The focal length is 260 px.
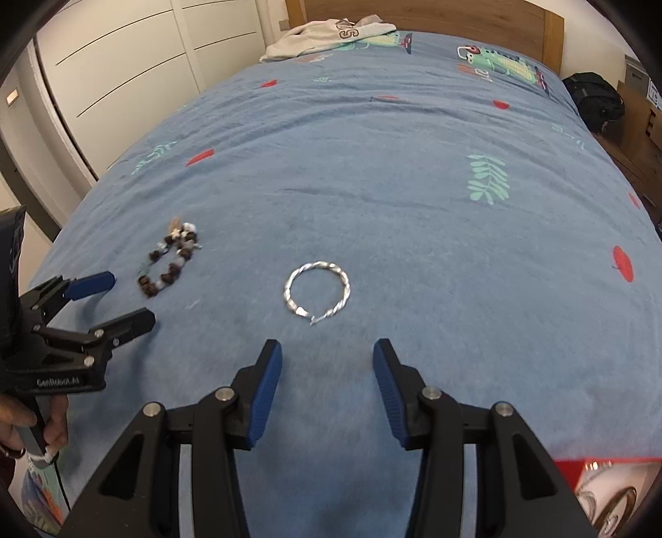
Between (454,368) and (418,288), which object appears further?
(418,288)

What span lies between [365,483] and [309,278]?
0.411 ft

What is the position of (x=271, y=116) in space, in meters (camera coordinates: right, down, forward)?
(-0.086, -0.251, 0.328)

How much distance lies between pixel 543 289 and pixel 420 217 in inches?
4.45

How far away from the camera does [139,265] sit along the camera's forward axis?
0.199 m

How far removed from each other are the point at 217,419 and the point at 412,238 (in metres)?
0.159

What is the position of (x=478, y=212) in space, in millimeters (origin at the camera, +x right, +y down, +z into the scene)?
(126, -56, 180)

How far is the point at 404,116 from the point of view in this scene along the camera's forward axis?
28.6cm

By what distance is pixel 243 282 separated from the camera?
168 mm

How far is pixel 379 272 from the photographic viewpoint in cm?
15.9

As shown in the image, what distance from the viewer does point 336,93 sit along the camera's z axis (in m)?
0.358

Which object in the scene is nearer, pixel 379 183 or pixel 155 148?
pixel 379 183

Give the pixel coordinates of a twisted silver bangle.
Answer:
(317, 291)

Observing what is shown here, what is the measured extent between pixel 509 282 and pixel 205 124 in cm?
52.0

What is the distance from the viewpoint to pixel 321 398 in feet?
0.404

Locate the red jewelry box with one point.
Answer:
[599, 492]

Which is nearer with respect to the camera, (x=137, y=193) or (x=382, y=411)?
(x=382, y=411)

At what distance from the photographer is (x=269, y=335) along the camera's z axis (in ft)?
0.477

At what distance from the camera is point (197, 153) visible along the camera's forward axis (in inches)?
11.92
